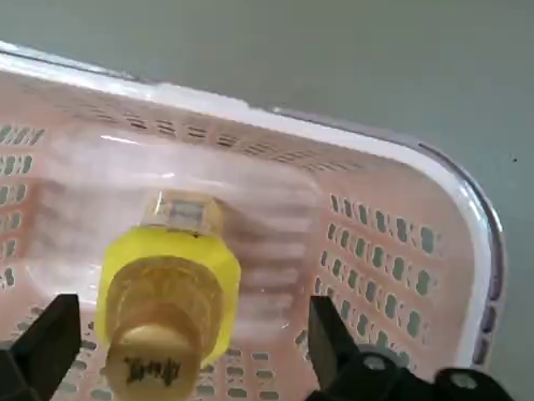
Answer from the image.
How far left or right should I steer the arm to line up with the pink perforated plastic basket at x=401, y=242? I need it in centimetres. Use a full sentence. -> The left/right gap between the gripper fingers and the pink perforated plastic basket at x=401, y=242 measures 11.0 centimetres to the right.
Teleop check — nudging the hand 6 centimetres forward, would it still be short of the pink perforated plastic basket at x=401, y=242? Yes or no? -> Yes
